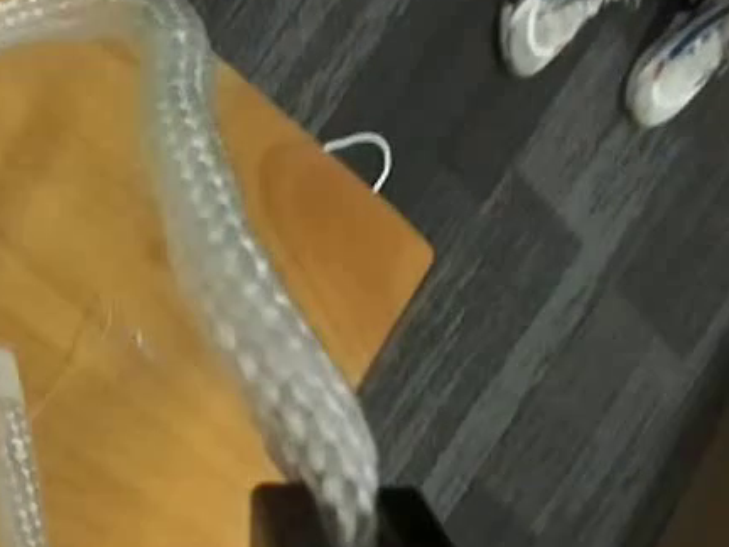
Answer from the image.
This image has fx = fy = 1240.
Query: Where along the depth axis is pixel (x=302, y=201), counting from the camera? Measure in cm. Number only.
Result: 42.4
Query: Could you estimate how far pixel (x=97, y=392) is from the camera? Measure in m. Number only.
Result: 0.398
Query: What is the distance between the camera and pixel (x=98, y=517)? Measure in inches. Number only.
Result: 16.0
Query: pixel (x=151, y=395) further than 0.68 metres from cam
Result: No.
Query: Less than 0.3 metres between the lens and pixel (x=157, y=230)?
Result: No.
